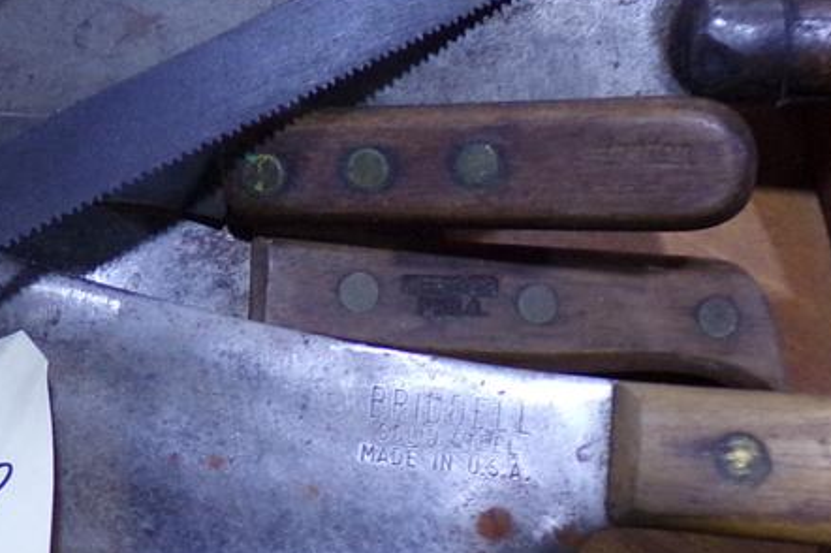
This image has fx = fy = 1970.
Before I do anything, I need to know how wide the knife wooden handle located at <499, 168> is. (Unit: cm) 2.7
Find the distance between the knife wooden handle located at <499, 168> and the camera. (Unit: cm) 44.0
The knife wooden handle located at <499, 168> — how long is it, in cm? 11.8
